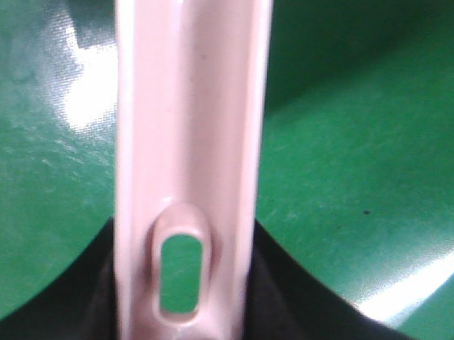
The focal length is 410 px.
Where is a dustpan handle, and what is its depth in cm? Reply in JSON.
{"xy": [193, 13], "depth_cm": 11.0}
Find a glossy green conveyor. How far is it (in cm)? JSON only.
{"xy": [358, 189], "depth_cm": 18.7}
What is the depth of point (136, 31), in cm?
9.5
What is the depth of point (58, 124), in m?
0.18
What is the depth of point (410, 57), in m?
0.16
